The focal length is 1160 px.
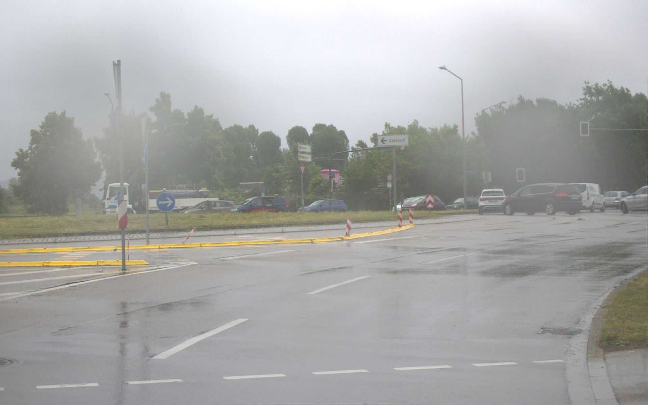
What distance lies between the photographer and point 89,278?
2049cm

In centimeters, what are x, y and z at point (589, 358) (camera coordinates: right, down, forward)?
(242, 144, 1046)

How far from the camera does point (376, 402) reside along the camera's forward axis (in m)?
7.99

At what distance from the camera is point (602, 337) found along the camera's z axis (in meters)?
11.2

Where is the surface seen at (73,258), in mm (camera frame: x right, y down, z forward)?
(-5147, 1229, 23924)

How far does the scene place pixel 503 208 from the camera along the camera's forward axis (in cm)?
6915

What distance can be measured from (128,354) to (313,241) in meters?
9.03

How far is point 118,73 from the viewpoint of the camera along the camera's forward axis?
67.1ft

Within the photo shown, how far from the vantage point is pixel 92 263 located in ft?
70.9

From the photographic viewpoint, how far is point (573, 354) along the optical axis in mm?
10632

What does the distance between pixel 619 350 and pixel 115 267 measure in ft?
40.9

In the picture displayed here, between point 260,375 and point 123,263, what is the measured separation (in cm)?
1270

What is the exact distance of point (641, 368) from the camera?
999cm

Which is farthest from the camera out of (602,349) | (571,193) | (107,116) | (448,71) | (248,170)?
(571,193)

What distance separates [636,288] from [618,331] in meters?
4.34

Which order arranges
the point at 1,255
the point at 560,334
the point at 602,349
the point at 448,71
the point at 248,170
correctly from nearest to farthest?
1. the point at 602,349
2. the point at 560,334
3. the point at 1,255
4. the point at 248,170
5. the point at 448,71

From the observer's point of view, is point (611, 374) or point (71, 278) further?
point (71, 278)

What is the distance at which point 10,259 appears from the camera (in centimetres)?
2390

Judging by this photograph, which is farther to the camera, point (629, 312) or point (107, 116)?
point (107, 116)

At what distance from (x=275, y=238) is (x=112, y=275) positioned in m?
10.8

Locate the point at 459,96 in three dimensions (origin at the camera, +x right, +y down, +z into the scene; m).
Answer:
(5.39, -3.97, 45.43)

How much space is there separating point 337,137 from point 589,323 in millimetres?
32991

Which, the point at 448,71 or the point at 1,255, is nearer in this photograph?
the point at 1,255
